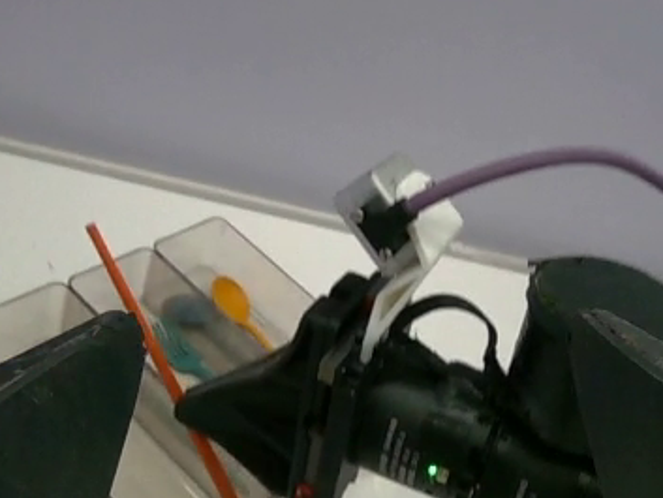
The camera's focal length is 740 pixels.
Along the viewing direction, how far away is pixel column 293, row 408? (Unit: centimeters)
The z-distance from the camera to pixel column 293, row 408 is 33.4cm.

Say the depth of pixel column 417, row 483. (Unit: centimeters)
The estimated depth of pixel column 417, row 483 from the camera is 30.8cm.

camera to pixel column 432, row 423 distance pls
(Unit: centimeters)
Pixel column 432, row 423 lies at roughly 29.9cm from the camera.

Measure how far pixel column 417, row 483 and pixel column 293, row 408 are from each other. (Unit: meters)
The Euclidean distance from pixel column 417, row 483 to pixel column 293, row 408 measures 0.065m.

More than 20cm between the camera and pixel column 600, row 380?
nope

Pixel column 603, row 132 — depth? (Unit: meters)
From where the picture was taken, pixel column 603, row 132 is about 0.762m away.

